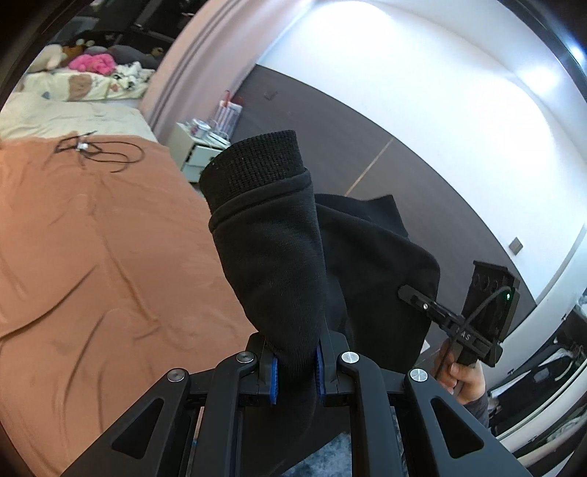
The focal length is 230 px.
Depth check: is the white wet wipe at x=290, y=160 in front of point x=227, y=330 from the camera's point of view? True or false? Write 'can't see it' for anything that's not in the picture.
can't see it
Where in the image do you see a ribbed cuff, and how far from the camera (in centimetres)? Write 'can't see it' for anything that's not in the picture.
x=253, y=165, 7.7 centimeters
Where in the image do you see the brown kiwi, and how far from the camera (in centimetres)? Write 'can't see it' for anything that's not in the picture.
can't see it
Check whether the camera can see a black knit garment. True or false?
true
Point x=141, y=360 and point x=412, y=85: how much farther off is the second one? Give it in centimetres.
64.6 centimeters
